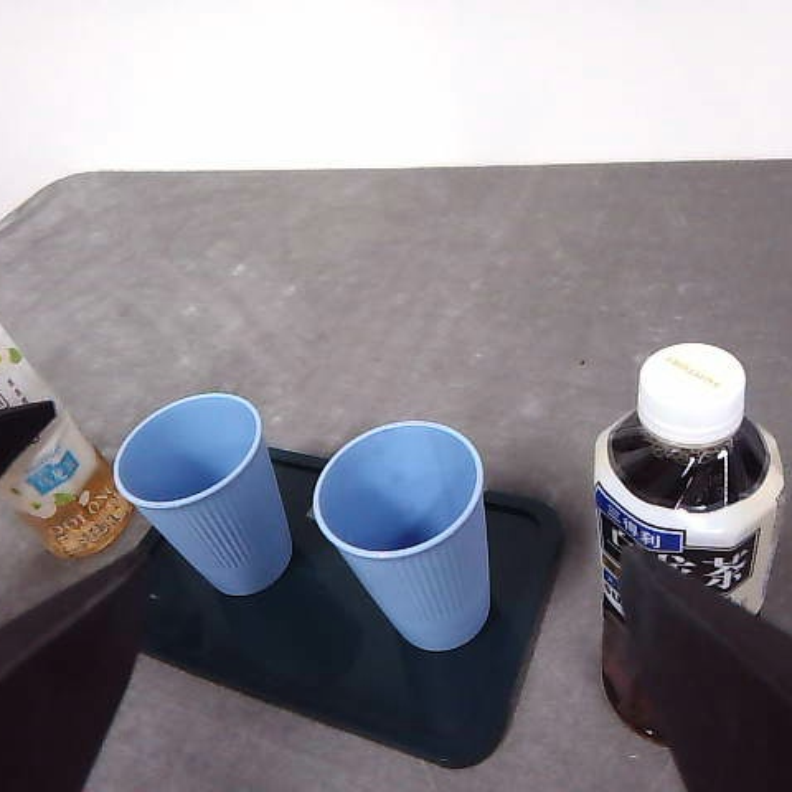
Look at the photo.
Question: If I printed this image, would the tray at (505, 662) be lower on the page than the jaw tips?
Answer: yes

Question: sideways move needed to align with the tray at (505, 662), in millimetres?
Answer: 62 millimetres right

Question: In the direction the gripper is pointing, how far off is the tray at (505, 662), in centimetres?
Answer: 20.5 centimetres

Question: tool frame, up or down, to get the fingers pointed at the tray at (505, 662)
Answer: down

